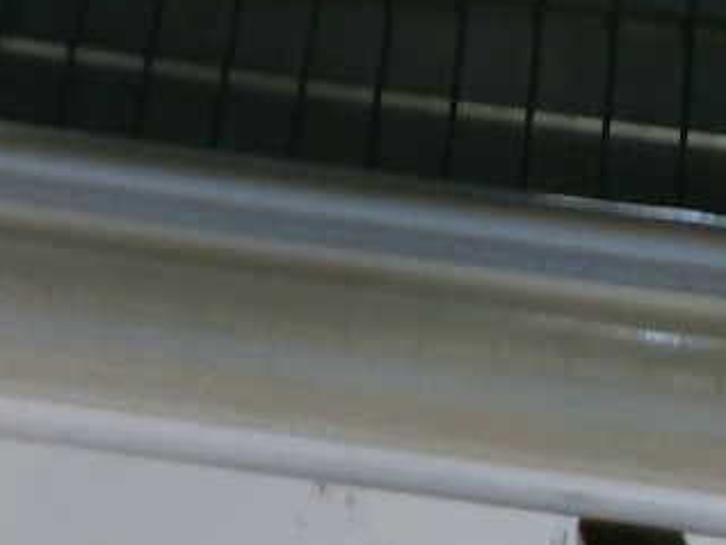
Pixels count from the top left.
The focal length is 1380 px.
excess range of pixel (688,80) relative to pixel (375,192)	67 millimetres
